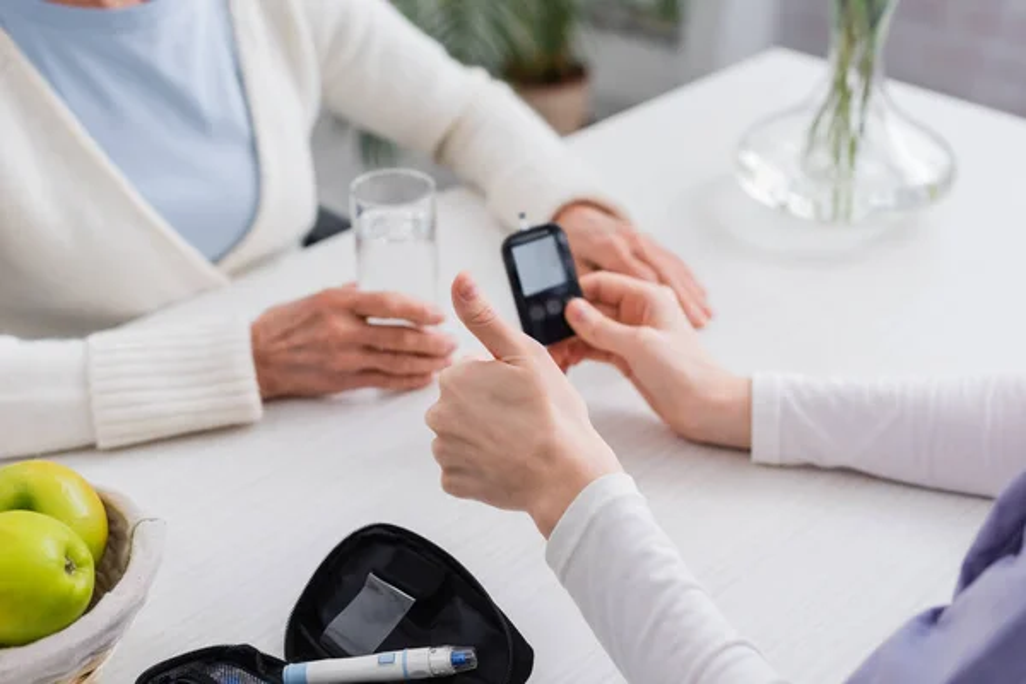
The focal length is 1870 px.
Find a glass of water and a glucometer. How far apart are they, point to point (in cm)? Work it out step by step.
Glass of water: at (395, 233), depth ~ 141.8 cm
Glucometer: at (541, 281), depth ~ 132.6 cm
Difference in the image plane ~ 11.6 cm
Depth difference = 141.8 - 132.6 = 9.2 cm
Straight-line distance = sqrt(difference in the image plane**2 + depth difference**2) = sqrt(11.6**2 + 9.2**2) = 14.8 cm
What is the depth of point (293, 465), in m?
1.281
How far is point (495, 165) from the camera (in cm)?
159.5
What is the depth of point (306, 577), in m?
1.190
